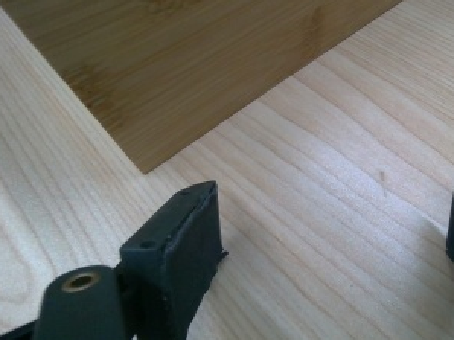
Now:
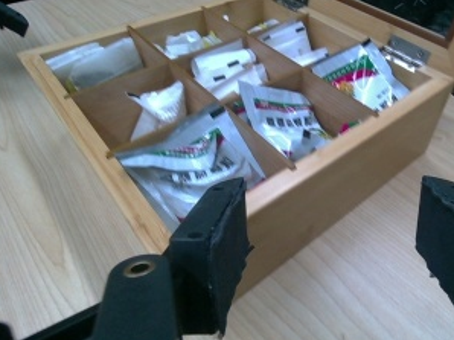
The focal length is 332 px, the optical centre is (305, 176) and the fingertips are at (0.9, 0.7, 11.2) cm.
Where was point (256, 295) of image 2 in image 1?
[235, 124]
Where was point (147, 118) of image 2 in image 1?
out of view
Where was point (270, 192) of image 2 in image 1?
out of view
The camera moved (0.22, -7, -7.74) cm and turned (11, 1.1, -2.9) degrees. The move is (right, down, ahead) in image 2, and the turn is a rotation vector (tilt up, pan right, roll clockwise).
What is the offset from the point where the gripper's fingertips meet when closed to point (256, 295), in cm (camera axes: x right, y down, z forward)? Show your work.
Match in image 1: (235, 124)
Lens distortion: small
Without the rotation = (235, 124) rotated by (-11, -1.1, 2.9) degrees = (230, 184)
Parallax in y = 184 - 295 = -111 px
Pixels from centre = 184 - 176 = 8 px
Depth = (focal length × move down - pixels from centre × move ahead) / parallax = (332 × (-7) - 8 × (-7.74)) / (-111) = (-2324 - (-61.92)) / (-111) = -2262.08 / (-111) = 20.4 cm
Right of the camera = (x - centre x) × depth / focal length = (256 - 305) × 20.4 / 332 = -3.0 cm
Down from the camera = (y - centre y) × depth / focal length = (295 - 176) × 20.4 / 332 = 7.3 cm
From the fingertips = (right, down, depth) - fingertips = (-3.0, 7.3, 20.4) - (0.9, 0.7, 11.2) = (-3.9, 6.6, 9.2) cm
Would closing now pinch that exact spot? no
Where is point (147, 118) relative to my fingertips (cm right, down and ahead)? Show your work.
Match in image 1: out of view, so can't triangulate
Depth by eye ≈ 24.4 cm
Right of the camera = (x - centre x) × depth / focal length = (147 - 305) × 24.4 / 332 = -11.6 cm
Down from the camera = (y - centre y) × depth / focal length = (118 - 176) × 24.4 / 332 = -4.3 cm
From the fingertips = (right, down, depth) - fingertips = (-11.6, -4.3, 24.4) - (0.9, 0.7, 11.2) = (-12.5, -5.0, 13.2) cm
Would closing now pinch that exact spot? no
